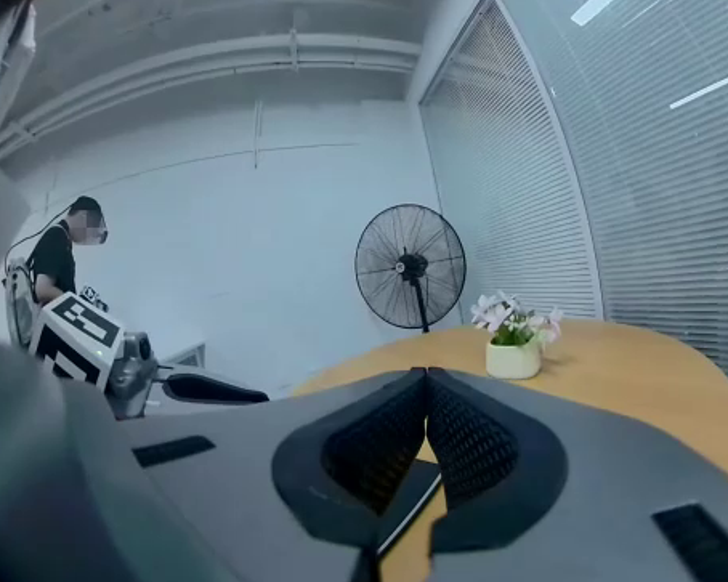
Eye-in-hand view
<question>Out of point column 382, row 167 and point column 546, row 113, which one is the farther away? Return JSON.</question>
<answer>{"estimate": "point column 382, row 167"}</answer>
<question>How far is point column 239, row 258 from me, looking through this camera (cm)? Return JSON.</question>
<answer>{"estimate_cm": 179}</answer>
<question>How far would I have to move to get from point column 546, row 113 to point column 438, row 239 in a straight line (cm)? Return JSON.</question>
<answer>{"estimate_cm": 91}</answer>
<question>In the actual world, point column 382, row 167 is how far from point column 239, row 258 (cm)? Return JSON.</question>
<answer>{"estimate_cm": 130}</answer>
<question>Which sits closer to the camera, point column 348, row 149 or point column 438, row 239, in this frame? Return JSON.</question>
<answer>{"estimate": "point column 438, row 239"}</answer>
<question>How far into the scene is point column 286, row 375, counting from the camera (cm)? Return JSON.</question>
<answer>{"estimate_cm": 182}</answer>
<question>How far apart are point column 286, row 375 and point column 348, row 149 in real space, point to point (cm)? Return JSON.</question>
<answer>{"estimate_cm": 181}</answer>
